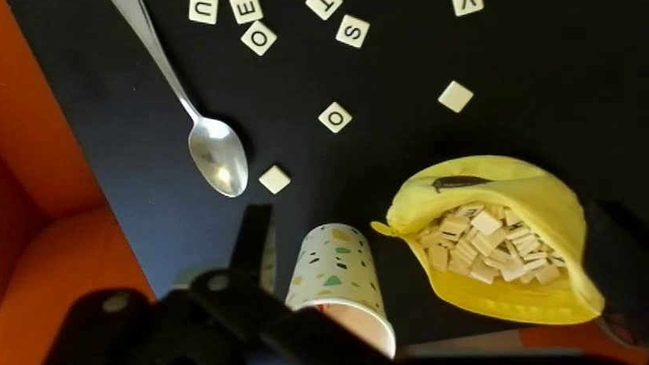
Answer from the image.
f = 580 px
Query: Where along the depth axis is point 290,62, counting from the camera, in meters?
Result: Approx. 0.420 meters
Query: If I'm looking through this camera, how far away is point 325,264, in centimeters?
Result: Approx. 42.9 centimeters
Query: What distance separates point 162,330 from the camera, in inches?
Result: Approx. 4.4 inches
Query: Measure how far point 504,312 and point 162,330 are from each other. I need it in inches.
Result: Approx. 15.4 inches
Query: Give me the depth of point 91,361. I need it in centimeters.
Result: Approx. 9.3 centimeters
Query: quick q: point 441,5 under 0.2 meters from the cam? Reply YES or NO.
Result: NO
